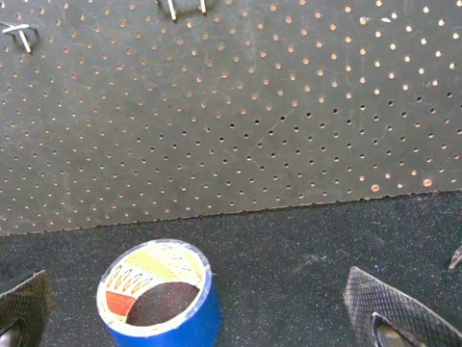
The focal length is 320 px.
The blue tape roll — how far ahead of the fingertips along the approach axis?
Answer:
About 0.065 m.
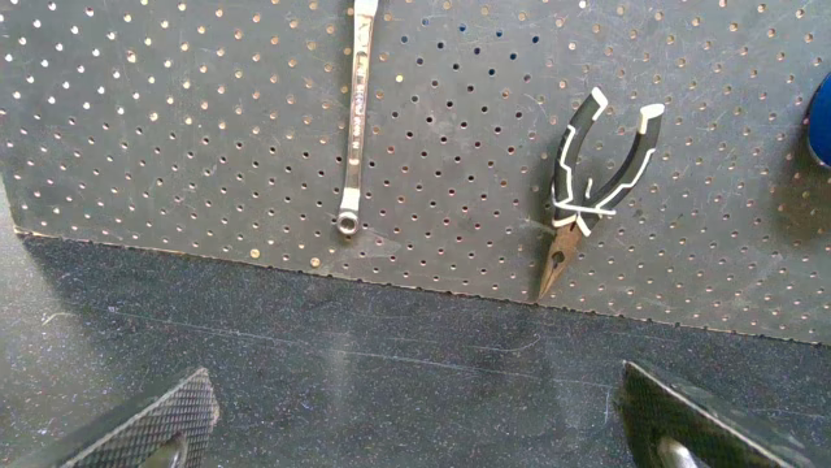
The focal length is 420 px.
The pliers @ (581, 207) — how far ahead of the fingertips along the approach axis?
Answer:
About 0.215 m.
